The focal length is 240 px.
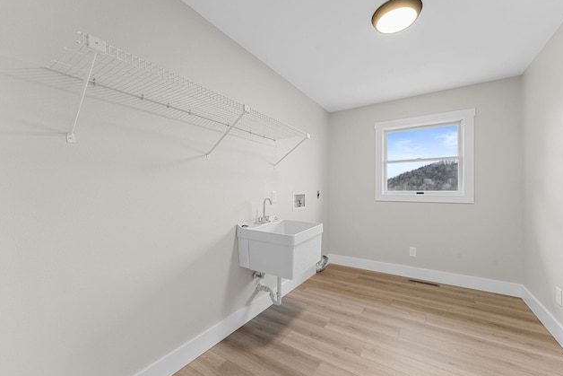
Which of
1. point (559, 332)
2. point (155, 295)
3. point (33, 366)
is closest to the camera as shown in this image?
point (33, 366)

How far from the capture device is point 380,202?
3.29 metres

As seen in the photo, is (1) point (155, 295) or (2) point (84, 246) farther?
(1) point (155, 295)

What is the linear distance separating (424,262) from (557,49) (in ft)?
7.70

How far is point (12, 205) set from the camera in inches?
37.0

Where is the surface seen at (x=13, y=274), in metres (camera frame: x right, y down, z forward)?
(-1.07, 0.34, 0.94)

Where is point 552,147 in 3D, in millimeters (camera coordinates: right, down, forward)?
(2168, -323, 1901)

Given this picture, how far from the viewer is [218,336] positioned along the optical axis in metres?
1.79

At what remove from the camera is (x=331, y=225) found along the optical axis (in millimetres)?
3686

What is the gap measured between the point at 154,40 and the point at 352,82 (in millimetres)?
2025

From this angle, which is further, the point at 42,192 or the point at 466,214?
the point at 466,214

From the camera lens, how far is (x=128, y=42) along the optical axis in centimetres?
127

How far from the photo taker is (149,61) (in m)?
1.35

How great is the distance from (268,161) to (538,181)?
248cm

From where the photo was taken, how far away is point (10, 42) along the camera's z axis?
3.03 ft

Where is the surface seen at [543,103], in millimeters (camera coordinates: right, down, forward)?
(2244, -721, 2034)

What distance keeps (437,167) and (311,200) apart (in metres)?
1.65

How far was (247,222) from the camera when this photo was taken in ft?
6.87

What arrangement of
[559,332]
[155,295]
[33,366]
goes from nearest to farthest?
[33,366], [155,295], [559,332]

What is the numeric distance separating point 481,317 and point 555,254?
79 centimetres

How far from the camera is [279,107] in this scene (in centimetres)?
248

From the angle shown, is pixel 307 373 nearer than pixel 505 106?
Yes

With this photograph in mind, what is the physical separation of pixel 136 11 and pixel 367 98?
2.65 metres
